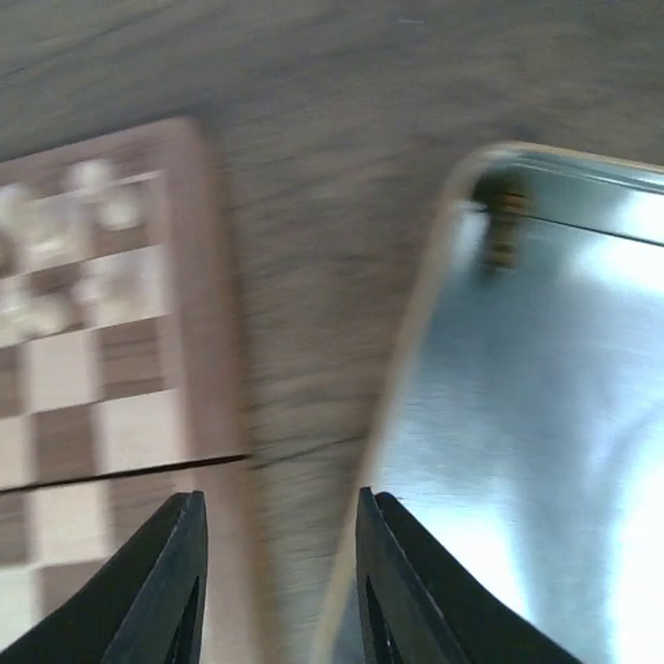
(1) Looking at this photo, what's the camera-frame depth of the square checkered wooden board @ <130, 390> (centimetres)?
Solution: ~20.9cm.
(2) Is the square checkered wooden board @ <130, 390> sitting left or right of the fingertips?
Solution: Left.
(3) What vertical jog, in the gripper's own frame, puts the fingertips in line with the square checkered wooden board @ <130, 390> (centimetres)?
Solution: Down 3.8cm.
